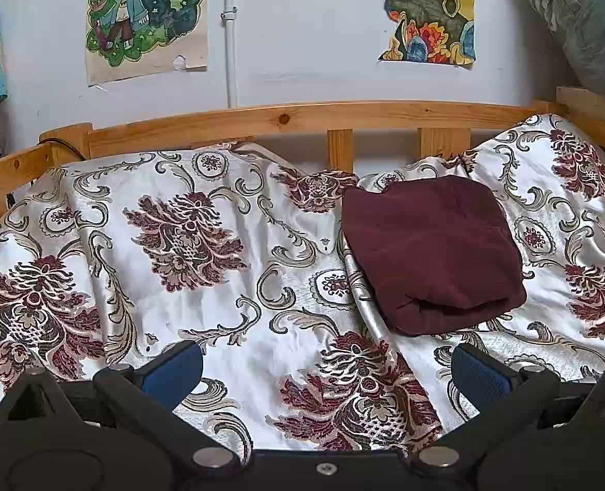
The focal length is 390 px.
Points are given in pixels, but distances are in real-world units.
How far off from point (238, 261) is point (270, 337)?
0.434 feet

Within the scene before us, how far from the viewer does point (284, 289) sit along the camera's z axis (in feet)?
1.48

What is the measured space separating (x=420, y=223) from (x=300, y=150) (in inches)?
13.05

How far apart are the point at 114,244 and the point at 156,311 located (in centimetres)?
9.9

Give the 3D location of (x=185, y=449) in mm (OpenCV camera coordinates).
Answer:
(-22, 37, 62)

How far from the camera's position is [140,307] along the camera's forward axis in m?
0.36

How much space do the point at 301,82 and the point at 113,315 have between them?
597 mm

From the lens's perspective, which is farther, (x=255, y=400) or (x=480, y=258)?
(x=480, y=258)

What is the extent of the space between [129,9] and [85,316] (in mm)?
640

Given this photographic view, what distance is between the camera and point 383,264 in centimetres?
41.3

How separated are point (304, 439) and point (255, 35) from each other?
0.71 m

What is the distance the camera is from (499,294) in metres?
0.38

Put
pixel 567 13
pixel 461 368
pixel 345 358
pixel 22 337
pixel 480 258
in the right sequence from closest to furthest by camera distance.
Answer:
pixel 461 368 < pixel 22 337 < pixel 345 358 < pixel 480 258 < pixel 567 13

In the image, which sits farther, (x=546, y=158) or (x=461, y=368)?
(x=546, y=158)

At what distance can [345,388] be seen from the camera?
1.044 ft

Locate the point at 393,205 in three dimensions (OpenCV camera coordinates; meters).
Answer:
(0.127, -0.057, 0.533)

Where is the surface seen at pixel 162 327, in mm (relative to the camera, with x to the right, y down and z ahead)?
(-138, 79, 356)

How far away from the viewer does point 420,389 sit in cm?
28.8

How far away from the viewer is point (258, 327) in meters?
0.40

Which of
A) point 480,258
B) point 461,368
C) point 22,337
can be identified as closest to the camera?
point 461,368

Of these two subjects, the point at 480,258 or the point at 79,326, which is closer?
the point at 79,326

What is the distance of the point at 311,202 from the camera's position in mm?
656

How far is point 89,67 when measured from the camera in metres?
0.65
